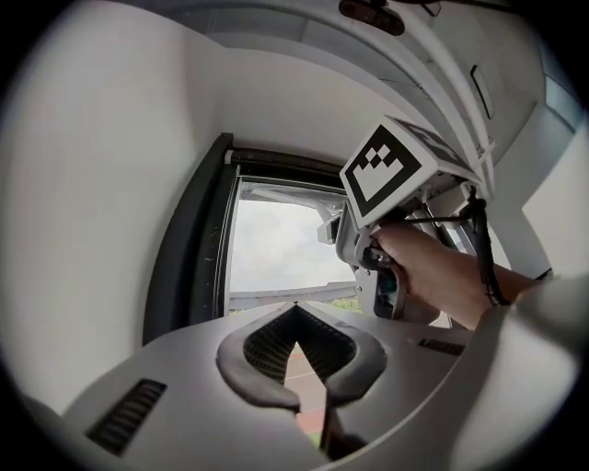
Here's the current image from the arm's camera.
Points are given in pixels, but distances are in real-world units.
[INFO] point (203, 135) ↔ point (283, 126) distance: 24.1cm.
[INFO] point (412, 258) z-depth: 10.7cm.
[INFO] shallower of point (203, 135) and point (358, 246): Point (358, 246).
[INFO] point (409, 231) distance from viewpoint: 11.3cm.
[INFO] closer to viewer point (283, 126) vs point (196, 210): Point (196, 210).
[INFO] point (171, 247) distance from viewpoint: 14.3cm.
